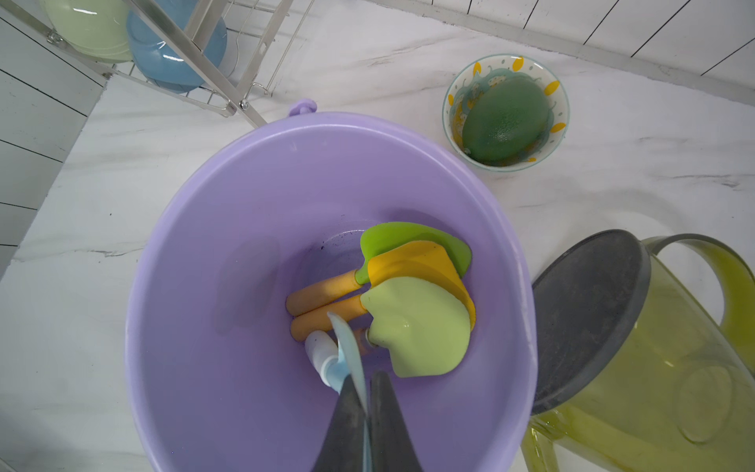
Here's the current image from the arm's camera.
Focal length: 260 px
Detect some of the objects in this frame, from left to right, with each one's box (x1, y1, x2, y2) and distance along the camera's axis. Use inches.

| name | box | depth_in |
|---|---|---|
| pale green bowl | [41, 0, 133, 63] | 11.8 |
| purple bucket | [126, 112, 537, 472] | 7.0 |
| blue bowl | [127, 0, 228, 93] | 11.5 |
| green spatula | [286, 222, 471, 316] | 7.3 |
| yellow spatula | [291, 241, 476, 342] | 6.4 |
| light green spatula | [362, 277, 470, 377] | 6.4 |
| patterned bowl | [442, 54, 569, 172] | 11.1 |
| green avocado | [462, 77, 549, 165] | 10.0 |

